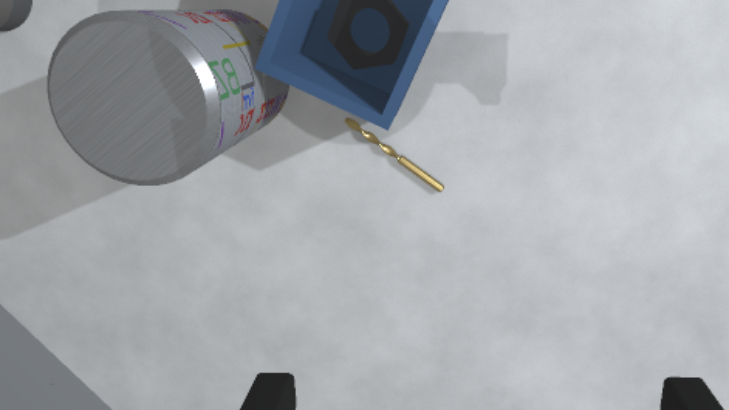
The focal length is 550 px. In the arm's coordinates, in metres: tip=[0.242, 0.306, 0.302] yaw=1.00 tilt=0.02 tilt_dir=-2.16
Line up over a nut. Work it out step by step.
Nut: at (347, 41)
Spot straight below the gripper: (463, 171)
Gap right in the image ≈ -0.064 m
Gap up in the image ≈ 0.081 m
Image right, in the arm's axes = (cos(yaw), sin(yaw)) = (cos(1.00), sin(1.00)) = (0.540, 0.841)
Image up, in the arm's axes = (-sin(yaw), cos(yaw)) = (-0.841, 0.540)
Move = gap right × image right + gap up × image up = -0.064 × (0.540, 0.841) + 0.081 × (-0.841, 0.540) = (-0.103, -0.010) m
New position = tip + move = (0.242, 0.306) + (-0.103, -0.010) = (0.139, 0.296) m
Length of the move = √((-0.103)² + (-0.010)²) = 0.103 m
Lined up before the move (within 0.02 m)? 0.103 ≥ 0.02, so no
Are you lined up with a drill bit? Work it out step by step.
Drill bit: at (395, 155)
Spot straight below the gripper: (463, 171)
Gap right in the image ≈ -0.041 m
Gap up in the image ≈ 0.012 m
Image right, in the arm's axes = (cos(yaw), sin(yaw)) = (cos(1.00), sin(1.00)) = (0.540, 0.841)
Image up, in the arm's axes = (-sin(yaw), cos(yaw)) = (-0.841, 0.540)
Move = gap right × image right + gap up × image up = -0.041 × (0.540, 0.841) + 0.012 × (-0.841, 0.540) = (-0.032, -0.028) m
New position = tip + move = (0.242, 0.306) + (-0.032, -0.028) = (0.210, 0.278) m
Length of the move = √((-0.032)² + (-0.028)²) = 0.043 m
Lined up (within 0.02 m)? 0.043 ≥ 0.02, so no
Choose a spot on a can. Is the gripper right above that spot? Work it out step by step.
Can: at (160, 90)
Spot straight below the gripper: (463, 171)
Gap right in the image ≈ -0.125 m
Gap up in the image ≈ 0.067 m
Image right, in the arm's axes = (cos(yaw), sin(yaw)) = (cos(1.00), sin(1.00)) = (0.540, 0.841)
Image up, in the arm's axes = (-sin(yaw), cos(yaw)) = (-0.841, 0.540)
Move = gap right × image right + gap up × image up = -0.125 × (0.540, 0.841) + 0.067 × (-0.841, 0.540) = (-0.124, -0.069) m
New position = tip + move = (0.242, 0.306) + (-0.124, -0.069) = (0.118, 0.237) m
Length of the move = √((-0.124)² + (-0.069)²) = 0.142 m
Lined up (within 0.02 m)? 0.142 ≥ 0.02, so no
